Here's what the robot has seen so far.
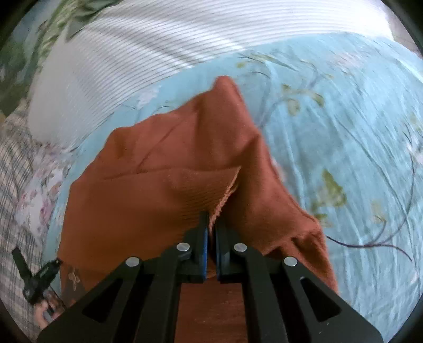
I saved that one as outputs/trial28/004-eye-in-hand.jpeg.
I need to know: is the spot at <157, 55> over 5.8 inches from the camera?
Yes

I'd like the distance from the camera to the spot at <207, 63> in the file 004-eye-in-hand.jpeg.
11.3 inches

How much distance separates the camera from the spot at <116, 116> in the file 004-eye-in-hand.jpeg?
14.3 inches

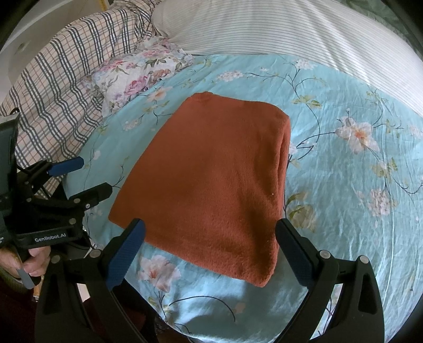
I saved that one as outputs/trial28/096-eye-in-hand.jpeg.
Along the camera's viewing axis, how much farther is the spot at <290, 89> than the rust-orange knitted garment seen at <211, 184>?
5.2 inches

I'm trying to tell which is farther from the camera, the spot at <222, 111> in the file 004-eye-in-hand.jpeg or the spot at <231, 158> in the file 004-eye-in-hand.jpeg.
The spot at <222, 111> in the file 004-eye-in-hand.jpeg

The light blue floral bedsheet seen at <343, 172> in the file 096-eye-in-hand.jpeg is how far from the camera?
7.5 inches

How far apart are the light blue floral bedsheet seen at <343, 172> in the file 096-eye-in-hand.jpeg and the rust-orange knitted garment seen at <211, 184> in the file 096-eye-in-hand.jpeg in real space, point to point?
8.3 inches

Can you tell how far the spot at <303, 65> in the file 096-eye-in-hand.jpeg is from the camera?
13.8 inches

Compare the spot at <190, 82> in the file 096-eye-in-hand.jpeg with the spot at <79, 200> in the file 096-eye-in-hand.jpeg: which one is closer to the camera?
The spot at <79, 200> in the file 096-eye-in-hand.jpeg

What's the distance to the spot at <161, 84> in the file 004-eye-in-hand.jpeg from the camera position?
12.7 inches

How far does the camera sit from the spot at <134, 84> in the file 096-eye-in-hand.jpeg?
20.3 inches

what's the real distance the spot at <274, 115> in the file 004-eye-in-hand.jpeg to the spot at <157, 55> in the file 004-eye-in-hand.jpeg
11.8 inches

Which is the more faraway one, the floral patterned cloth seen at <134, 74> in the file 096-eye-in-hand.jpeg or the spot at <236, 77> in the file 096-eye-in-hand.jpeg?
The floral patterned cloth seen at <134, 74> in the file 096-eye-in-hand.jpeg

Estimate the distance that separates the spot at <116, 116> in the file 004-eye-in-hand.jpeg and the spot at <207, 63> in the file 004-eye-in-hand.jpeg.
10.6 inches

